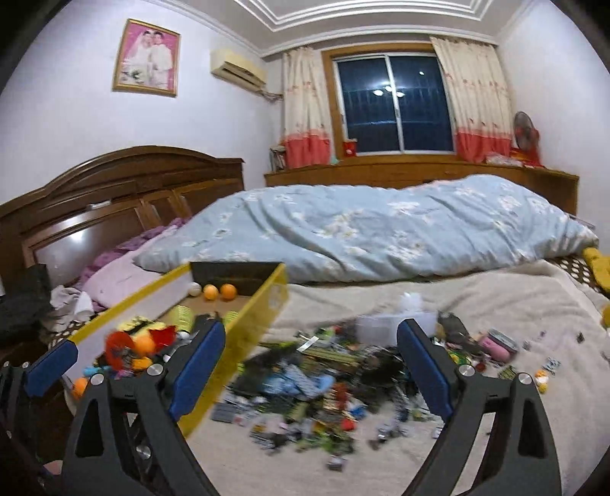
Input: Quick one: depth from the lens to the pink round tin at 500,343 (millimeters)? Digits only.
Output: 260
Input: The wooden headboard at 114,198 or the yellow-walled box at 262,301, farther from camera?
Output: wooden headboard
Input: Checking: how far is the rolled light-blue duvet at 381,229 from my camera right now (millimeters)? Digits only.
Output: 655
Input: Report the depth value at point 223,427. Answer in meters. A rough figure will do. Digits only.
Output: 0.23
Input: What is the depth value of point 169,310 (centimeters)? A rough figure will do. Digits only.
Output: 54
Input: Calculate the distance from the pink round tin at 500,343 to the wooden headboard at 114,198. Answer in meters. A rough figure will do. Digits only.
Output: 1.56
